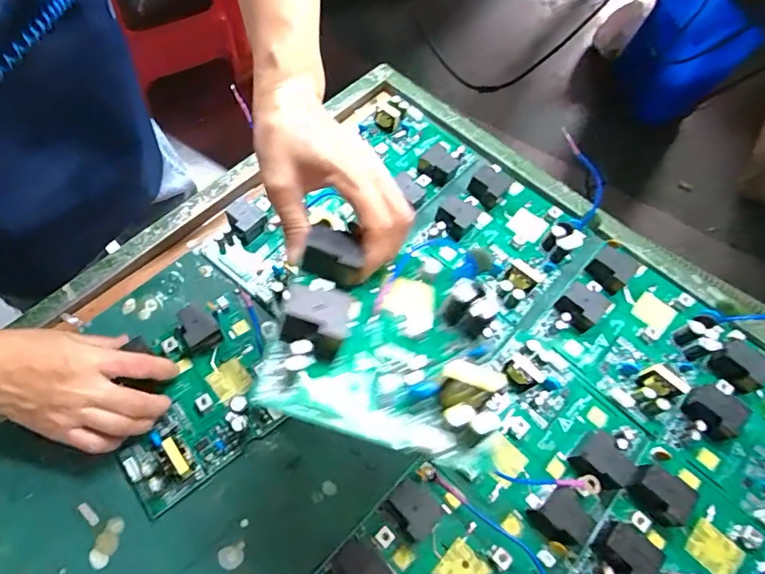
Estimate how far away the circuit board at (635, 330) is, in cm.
38.7
